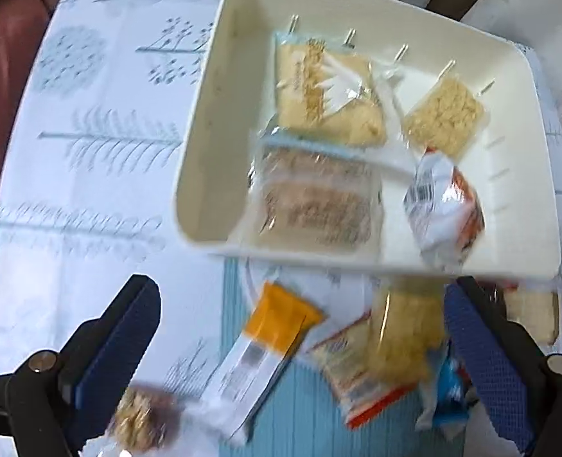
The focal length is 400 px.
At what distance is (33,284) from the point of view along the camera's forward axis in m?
0.280

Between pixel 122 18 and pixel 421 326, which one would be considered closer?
pixel 421 326

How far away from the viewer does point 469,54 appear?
354 mm

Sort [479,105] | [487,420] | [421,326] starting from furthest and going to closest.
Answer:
[479,105], [487,420], [421,326]

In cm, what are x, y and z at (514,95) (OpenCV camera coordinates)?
(24.8, -13.4, 35.0)

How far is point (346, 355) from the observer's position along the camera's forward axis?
304 millimetres

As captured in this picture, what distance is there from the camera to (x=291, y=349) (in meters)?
0.301

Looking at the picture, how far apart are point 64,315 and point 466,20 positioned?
2.164 feet

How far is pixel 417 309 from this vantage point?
0.291 meters

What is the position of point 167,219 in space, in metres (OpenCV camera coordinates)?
(-0.092, -0.006, 0.314)

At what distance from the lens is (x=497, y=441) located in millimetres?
323

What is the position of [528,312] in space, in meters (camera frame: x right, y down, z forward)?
(0.252, 0.095, 0.346)

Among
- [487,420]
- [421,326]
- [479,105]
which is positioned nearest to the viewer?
[421,326]

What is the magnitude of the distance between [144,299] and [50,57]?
1.137ft

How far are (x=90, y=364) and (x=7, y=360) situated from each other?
0.906 ft

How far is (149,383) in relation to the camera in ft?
0.929

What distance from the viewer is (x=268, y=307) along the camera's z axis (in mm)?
300

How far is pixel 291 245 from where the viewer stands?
0.286m

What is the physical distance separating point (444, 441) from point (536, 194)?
0.817ft

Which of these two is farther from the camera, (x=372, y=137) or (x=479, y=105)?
(x=479, y=105)

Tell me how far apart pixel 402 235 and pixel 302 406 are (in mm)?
173

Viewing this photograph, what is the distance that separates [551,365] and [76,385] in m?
0.102
